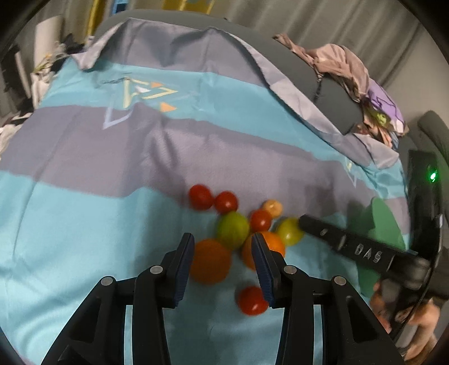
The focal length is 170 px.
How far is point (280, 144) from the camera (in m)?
0.30
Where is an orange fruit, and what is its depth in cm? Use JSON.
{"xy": [211, 264], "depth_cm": 13.8}
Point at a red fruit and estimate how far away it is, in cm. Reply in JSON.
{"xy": [226, 202], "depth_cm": 19.3}
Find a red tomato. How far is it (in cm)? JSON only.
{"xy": [251, 303], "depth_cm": 13.4}
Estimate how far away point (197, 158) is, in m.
0.21
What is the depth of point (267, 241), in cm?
15.9
